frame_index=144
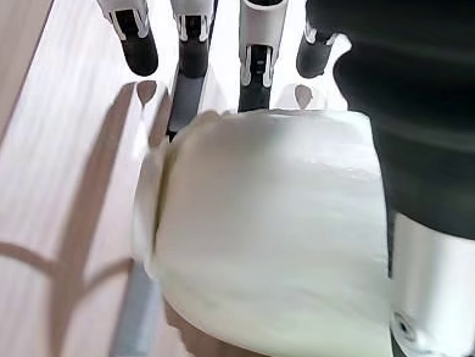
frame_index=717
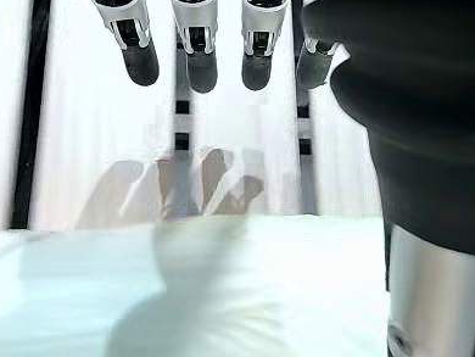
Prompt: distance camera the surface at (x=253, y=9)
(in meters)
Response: 0.148 metres

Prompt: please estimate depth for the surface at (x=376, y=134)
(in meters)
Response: 0.072 metres

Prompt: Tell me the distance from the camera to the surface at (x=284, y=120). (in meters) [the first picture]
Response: 0.116 metres

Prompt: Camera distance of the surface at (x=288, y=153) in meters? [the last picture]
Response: 0.259 metres

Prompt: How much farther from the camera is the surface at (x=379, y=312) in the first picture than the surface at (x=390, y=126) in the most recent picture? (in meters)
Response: 0.048 metres

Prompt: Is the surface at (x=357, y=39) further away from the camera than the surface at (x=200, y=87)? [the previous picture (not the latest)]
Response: no

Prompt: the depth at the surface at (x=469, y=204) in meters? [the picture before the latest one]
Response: 0.066 metres

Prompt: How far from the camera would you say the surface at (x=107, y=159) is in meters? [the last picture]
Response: 0.220 metres

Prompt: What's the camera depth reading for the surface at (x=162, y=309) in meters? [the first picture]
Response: 0.152 metres

